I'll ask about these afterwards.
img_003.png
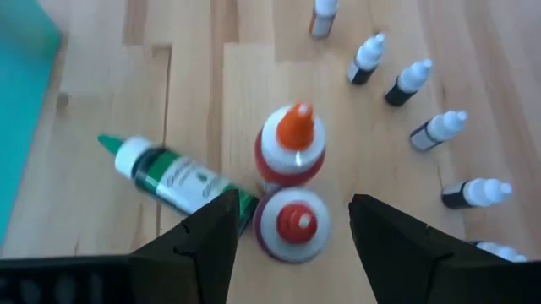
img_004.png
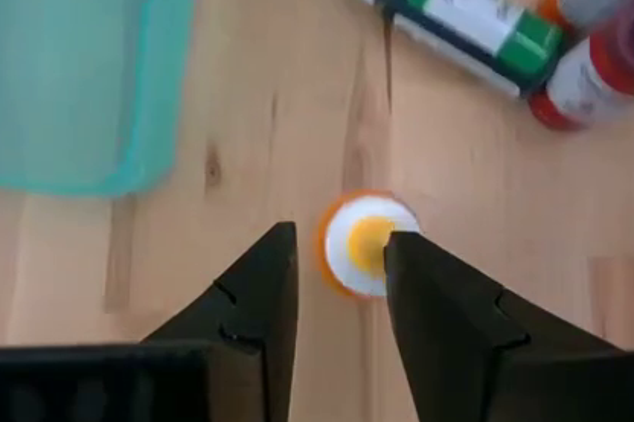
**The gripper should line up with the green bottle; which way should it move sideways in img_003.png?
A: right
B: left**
B

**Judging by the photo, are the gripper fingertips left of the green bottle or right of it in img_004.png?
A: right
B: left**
B

